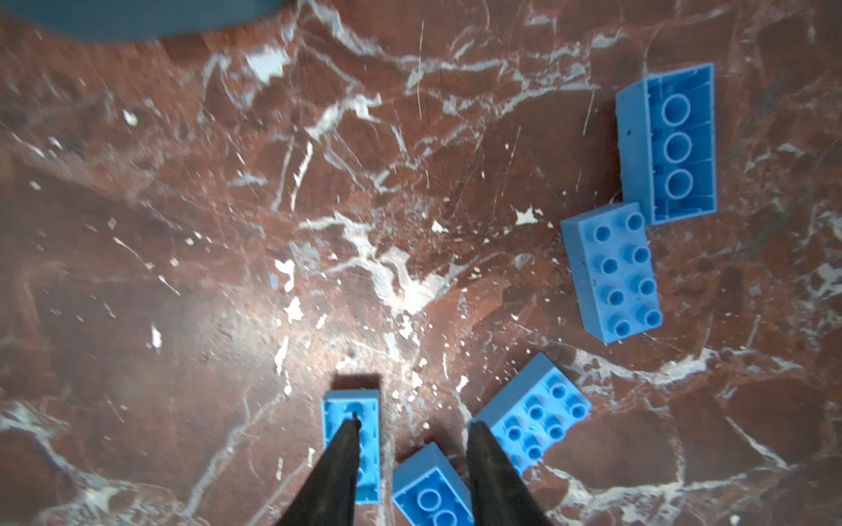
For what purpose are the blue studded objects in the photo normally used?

Building toy structures

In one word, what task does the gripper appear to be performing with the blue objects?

Picking

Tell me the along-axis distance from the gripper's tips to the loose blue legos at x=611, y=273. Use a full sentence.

Depth-wise, along the approach, the loose blue legos at x=611, y=273 lies in front of the fingers by 2.7 in.

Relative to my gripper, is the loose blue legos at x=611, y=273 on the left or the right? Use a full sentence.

Relative to the gripper, the loose blue legos at x=611, y=273 is on the right.

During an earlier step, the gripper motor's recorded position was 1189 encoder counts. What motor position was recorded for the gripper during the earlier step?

1189 encoder counts

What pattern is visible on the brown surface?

Irregular white, marble-like veins

